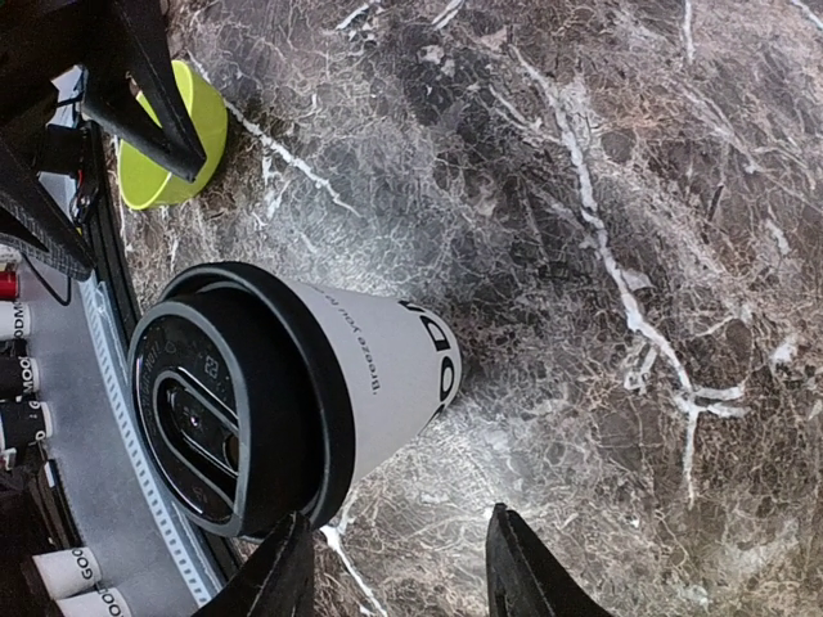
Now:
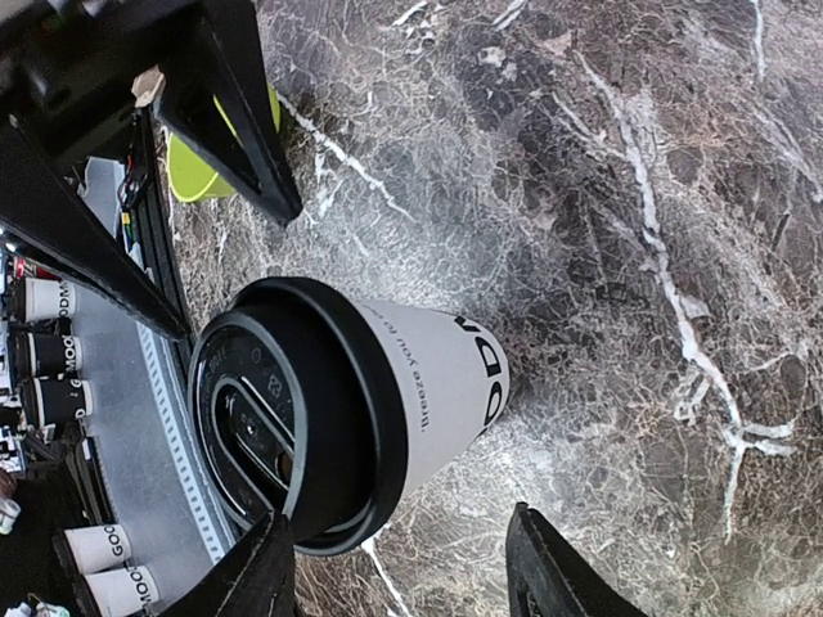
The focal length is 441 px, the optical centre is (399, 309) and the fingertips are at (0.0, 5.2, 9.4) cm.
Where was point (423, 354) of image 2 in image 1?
[367, 323]
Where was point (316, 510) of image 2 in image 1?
[269, 495]
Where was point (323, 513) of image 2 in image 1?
[276, 498]
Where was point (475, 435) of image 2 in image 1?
[429, 416]
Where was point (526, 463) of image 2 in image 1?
[483, 444]
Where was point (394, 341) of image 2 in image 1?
[335, 311]
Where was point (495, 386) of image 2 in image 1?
[446, 360]
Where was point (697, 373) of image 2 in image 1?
[644, 343]
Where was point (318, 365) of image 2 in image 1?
[255, 341]
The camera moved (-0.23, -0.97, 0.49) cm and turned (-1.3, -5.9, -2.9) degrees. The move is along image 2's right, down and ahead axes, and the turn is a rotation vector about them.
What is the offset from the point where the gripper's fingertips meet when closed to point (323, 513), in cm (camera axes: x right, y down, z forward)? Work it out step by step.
In image 1: (276, 498)
Lens distortion: too large to triangulate
Depth by eye ≈ 10.3 cm
Right of the camera ≈ -1.9 cm
Down from the camera ≈ 5.2 cm
Offset = (right, down, depth) − fingertips = (-1.9, 5.2, 10.3) − (0.0, 5.2, 9.4) = (-1.9, 0.0, 0.9) cm
Between the fingers? maybe
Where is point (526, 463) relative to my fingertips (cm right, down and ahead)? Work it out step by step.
In image 1: (483, 444)
Lens distortion: too large to triangulate
Depth by eye ≈ 19.4 cm
Right of the camera ≈ 6.0 cm
Down from the camera ≈ 7.3 cm
Offset = (right, down, depth) − fingertips = (6.0, 7.3, 19.4) − (0.0, 5.2, 9.4) = (6.0, 2.1, 10.0) cm
Between the fingers? no
